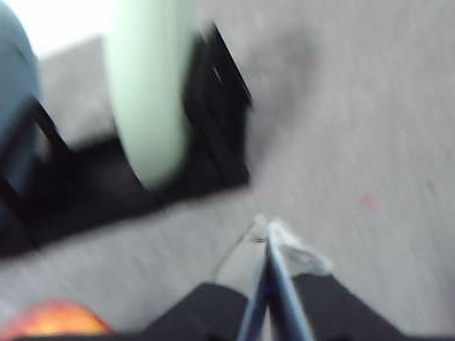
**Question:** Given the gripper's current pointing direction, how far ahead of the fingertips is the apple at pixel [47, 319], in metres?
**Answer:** 0.085

